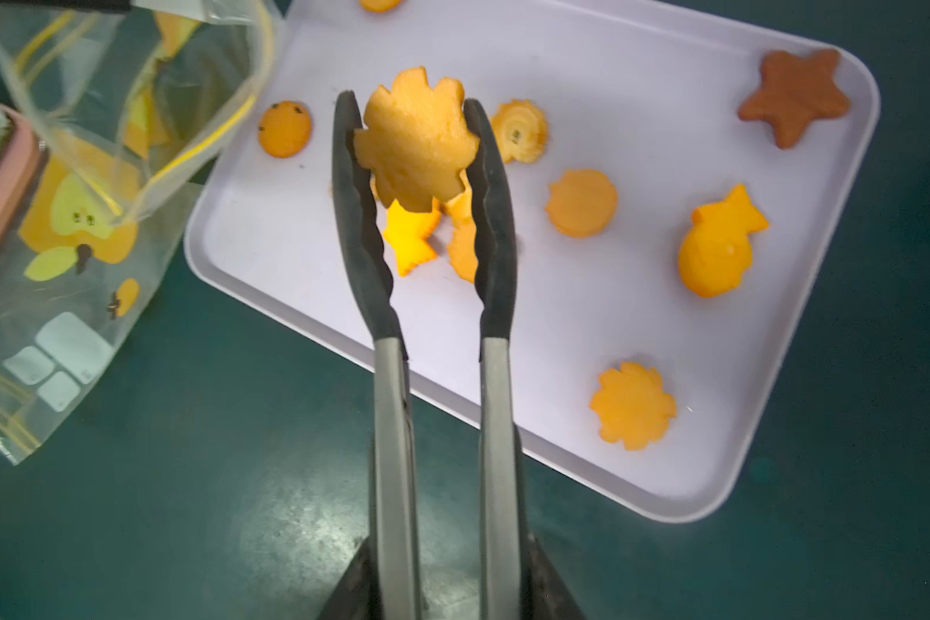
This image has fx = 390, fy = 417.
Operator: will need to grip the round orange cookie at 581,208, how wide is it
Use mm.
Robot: 41 millimeters.
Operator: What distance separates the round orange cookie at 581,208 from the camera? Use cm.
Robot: 24.0 centimeters.
